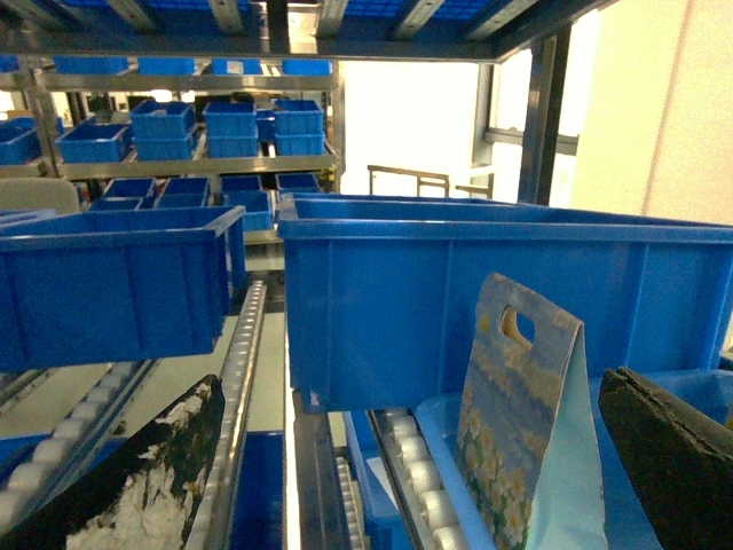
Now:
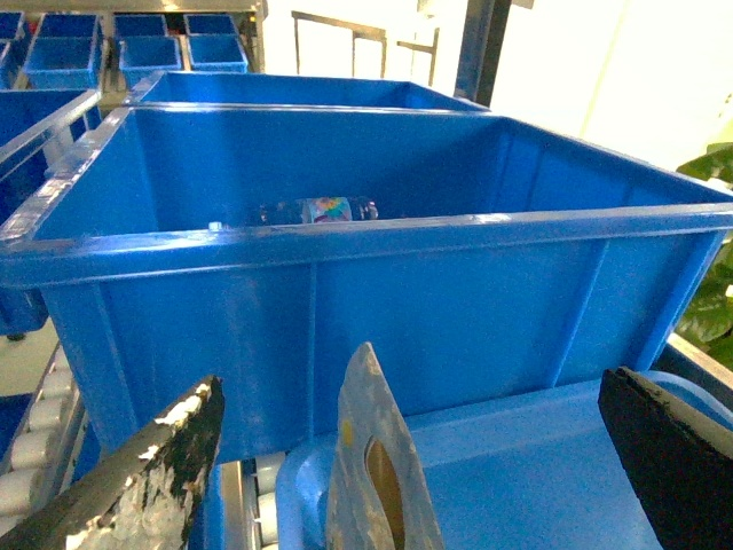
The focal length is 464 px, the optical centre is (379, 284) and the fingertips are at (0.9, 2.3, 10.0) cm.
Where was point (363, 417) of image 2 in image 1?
[497, 302]
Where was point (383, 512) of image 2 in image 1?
[516, 344]
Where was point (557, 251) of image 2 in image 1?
[612, 251]
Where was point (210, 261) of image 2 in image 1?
[393, 233]
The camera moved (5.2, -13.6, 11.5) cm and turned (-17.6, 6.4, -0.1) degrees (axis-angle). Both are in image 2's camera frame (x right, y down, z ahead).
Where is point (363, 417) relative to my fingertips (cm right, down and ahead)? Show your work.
Match in image 1: (497, 302)
Lens distortion: small
Corrected for the turn = (497, 302) rotated by (17.6, -6.4, 0.1) degrees = (446, 158)
Parallax in y = 158 − 417 = -259 px
Pixels from centre = 158 − 284 = -126 px
Depth = (focal length × move down − pixels from centre × move ahead) / parallax = (464 × (-13.6) − (-126) × 11.5) / (-259) = (-6310.4 − (-1449)) / (-259) = -4861.4 / (-259) = 18.8 cm
Right of the camera = (x − centre x) × depth / focal length = (363 − 379) × 18.8 / 464 = -0.6 cm
Down from the camera = (y − centre y) × depth / focal length = (417 − 284) × 18.8 / 464 = 5.4 cm
Offset = (right, down, depth) − fingertips = (-0.6, 5.4, 18.8) − (0.9, 2.3, 10.0) = (-1.5, 3.1, 8.8) cm
Between the fingers? no
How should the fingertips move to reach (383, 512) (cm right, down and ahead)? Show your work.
Match in image 1: (516, 344)
Lens distortion: small
Corrected for the turn = (516, 344) rotated by (17.6, -6.4, 0.1) degrees = (462, 201)
Parallax in y = 201 − 512 = -311 px
Pixels from centre = 201 − 284 = -83 px
Depth = (focal length × move down − pixels from centre × move ahead) / parallax = (464 × (-13.6) − (-83) × 11.5) / (-311) = (-6310.4 − (-954.5)) / (-311) = -5355.9 / (-311) = 17.2 cm
Right of the camera ≈ 0.1 cm
Down from the camera ≈ 8.6 cm
Offset = (right, down, depth) − fingertips = (0.1, 8.6, 17.2) − (0.9, 2.3, 10.0) = (-0.8, 6.3, 7.2) cm
Between the fingers? no
